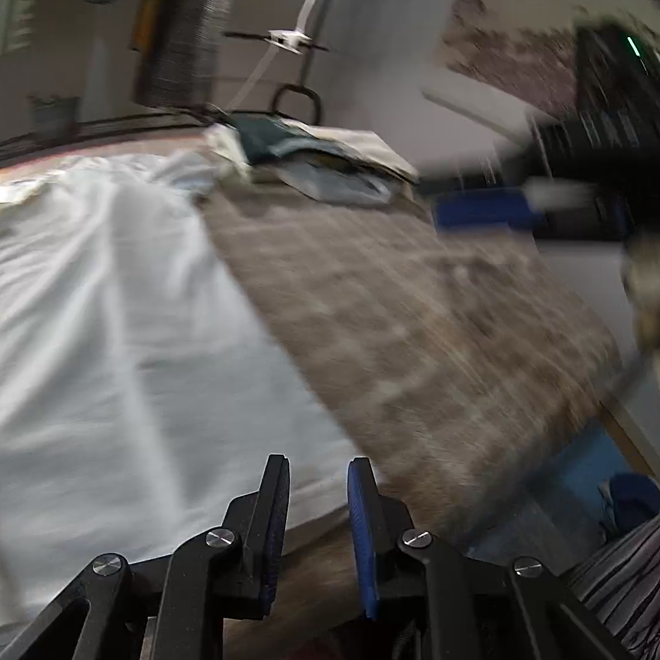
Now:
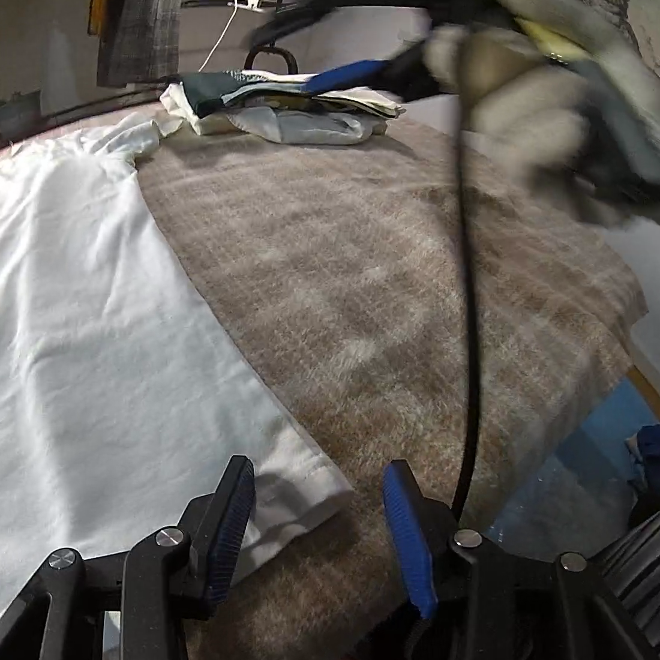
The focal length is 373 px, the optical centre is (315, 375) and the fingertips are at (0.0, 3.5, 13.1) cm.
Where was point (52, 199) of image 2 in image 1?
[123, 223]
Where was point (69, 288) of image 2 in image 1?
[159, 312]
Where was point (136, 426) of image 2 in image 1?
[230, 429]
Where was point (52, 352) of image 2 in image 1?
[153, 364]
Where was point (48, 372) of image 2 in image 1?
[151, 380]
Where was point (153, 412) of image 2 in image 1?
[243, 420]
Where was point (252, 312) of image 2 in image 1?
[308, 353]
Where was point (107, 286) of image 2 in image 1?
[192, 316]
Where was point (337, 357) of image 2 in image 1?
[372, 393]
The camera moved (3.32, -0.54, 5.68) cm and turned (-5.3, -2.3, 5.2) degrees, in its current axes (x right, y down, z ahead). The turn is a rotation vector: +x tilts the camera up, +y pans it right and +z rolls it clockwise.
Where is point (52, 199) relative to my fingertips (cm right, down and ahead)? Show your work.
Same point in image 1: (123, 223)
Lens distortion: too large to triangulate
Estimated depth ≈ 20.3 cm
Right of the camera ≈ -19.7 cm
Down from the camera ≈ -13.2 cm
From the fingertips = (right, down, depth) − fingertips = (-19.7, -13.2, 20.3) − (0.0, 3.5, 13.1) = (-19.7, -16.7, 7.2) cm
Between the fingers? no
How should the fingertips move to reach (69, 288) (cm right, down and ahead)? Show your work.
Same point in image 1: (159, 312)
Lens distortion: too large to triangulate
Estimated depth ≈ 15.3 cm
Right of the camera ≈ -12.3 cm
Down from the camera ≈ -4.4 cm
From the fingertips = (right, down, depth) − fingertips = (-12.3, -4.4, 15.3) − (0.0, 3.5, 13.1) = (-12.3, -7.9, 2.2) cm
Between the fingers? no
